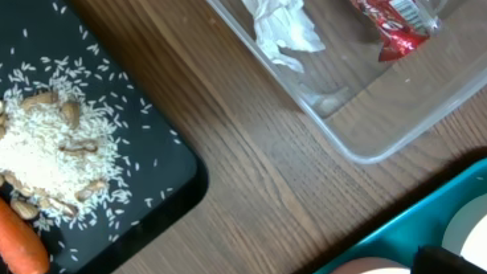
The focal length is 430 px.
Does 4 in of forward motion overshoot the carrot, in terms of where the gripper's fingertips end up? Reply YES or NO.
NO
What lateral direction in this image must the carrot travel to become aligned with the gripper?
Right
